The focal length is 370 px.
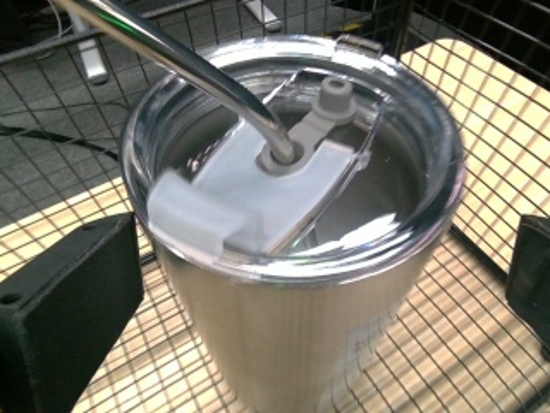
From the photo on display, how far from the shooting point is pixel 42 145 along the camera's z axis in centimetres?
124.8

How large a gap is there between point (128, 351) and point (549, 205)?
332 mm

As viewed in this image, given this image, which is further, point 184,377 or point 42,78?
point 42,78

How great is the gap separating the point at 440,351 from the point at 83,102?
4.796 ft

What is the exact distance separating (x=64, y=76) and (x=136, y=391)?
1.57 metres

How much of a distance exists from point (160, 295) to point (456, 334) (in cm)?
19.7

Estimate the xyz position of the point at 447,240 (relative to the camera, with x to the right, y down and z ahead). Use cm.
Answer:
(12.9, 2.5, 27.2)

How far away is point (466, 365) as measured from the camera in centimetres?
22.1

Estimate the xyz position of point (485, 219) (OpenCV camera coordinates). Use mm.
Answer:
(166, 10, 285)

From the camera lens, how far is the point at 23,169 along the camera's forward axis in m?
1.20

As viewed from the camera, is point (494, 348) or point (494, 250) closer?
point (494, 348)

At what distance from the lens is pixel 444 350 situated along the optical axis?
0.23 meters

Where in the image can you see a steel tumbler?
(305, 329)

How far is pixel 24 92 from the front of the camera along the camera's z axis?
1.42 m

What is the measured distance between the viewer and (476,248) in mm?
266

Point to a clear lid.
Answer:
(373, 172)

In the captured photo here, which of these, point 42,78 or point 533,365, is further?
point 42,78

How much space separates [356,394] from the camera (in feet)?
0.70

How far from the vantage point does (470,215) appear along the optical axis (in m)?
0.29

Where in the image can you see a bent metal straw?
[176,57]
